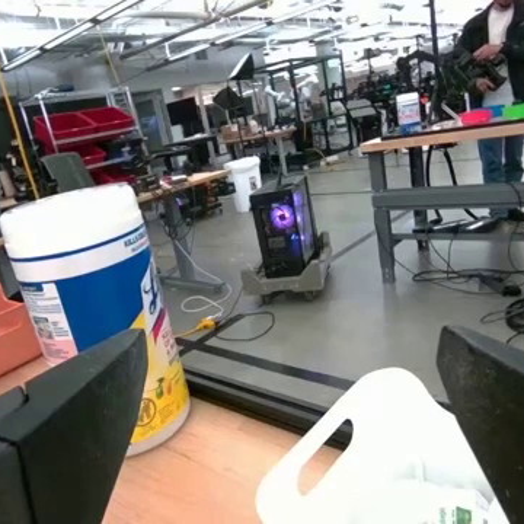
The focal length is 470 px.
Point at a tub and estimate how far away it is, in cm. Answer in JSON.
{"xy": [85, 307], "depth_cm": 33.4}
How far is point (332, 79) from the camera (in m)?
4.427
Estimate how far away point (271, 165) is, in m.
4.255
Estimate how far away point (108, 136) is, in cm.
326.4
